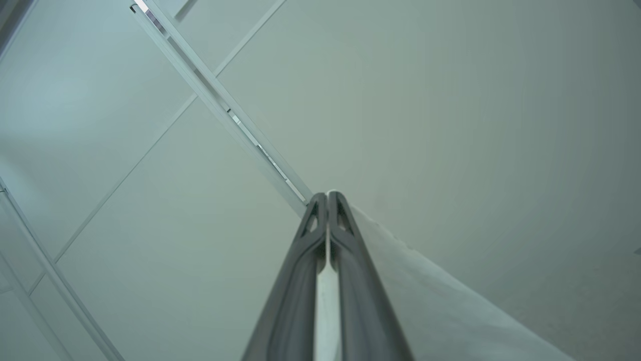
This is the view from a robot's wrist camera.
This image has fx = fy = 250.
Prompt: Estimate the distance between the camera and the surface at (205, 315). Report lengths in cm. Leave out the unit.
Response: 65.9

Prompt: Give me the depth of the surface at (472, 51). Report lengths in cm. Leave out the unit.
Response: 53.1

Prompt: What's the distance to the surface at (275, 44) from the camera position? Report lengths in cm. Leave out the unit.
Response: 58.7

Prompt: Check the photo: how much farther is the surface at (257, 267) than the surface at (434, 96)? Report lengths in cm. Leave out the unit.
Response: 8.4

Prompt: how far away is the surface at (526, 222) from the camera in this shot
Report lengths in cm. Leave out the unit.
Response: 55.1

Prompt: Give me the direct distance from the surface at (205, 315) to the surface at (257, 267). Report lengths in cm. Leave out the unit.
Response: 20.7

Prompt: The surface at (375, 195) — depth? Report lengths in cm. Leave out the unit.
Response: 58.8

